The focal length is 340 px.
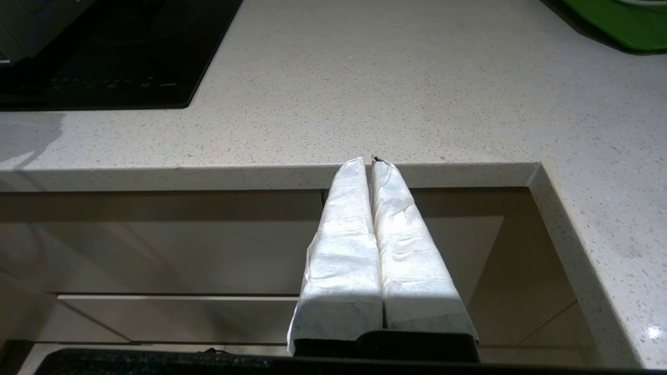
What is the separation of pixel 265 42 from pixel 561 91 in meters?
0.40

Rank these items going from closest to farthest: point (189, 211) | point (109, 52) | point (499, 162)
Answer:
point (499, 162), point (189, 211), point (109, 52)

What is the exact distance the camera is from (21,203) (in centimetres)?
39.6

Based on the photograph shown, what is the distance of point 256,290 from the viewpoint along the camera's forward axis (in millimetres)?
569

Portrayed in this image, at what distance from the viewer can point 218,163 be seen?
338 mm

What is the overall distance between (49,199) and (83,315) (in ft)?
1.30

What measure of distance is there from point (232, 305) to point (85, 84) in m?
0.42

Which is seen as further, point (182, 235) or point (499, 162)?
point (182, 235)

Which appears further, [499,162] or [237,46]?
[237,46]

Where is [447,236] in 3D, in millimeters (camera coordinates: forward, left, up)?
(434, -145, -62)

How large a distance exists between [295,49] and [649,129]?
42.9 cm

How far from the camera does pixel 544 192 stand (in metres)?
0.32

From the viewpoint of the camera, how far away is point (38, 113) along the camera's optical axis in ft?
1.34

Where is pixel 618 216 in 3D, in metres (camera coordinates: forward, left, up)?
(0.284, -0.242, -0.024)

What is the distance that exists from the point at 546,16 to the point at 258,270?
22.92 inches

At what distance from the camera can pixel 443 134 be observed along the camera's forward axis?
0.35m

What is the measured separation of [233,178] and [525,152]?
0.967ft

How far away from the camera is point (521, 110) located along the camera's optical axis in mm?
371

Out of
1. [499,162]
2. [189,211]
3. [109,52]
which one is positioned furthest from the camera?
[109,52]

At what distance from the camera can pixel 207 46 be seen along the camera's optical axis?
48.9 cm

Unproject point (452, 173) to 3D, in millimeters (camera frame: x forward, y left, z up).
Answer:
(331, -116, 16)

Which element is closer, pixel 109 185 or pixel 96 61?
pixel 109 185

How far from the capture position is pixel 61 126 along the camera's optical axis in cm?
39.2
